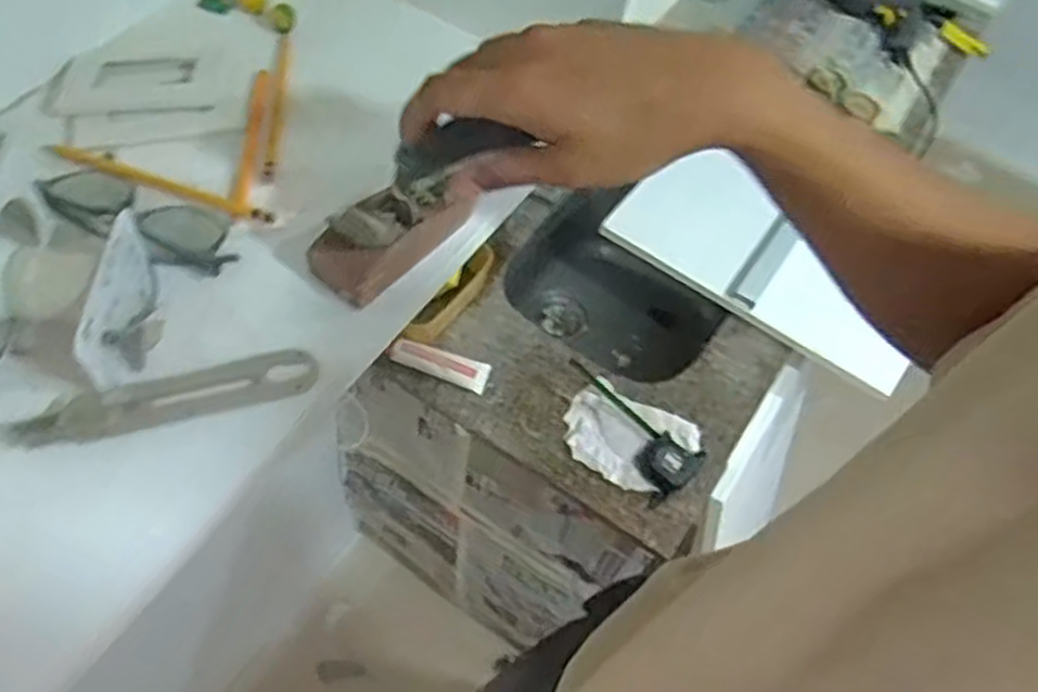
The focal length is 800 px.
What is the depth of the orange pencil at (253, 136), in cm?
55.4
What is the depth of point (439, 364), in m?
1.207
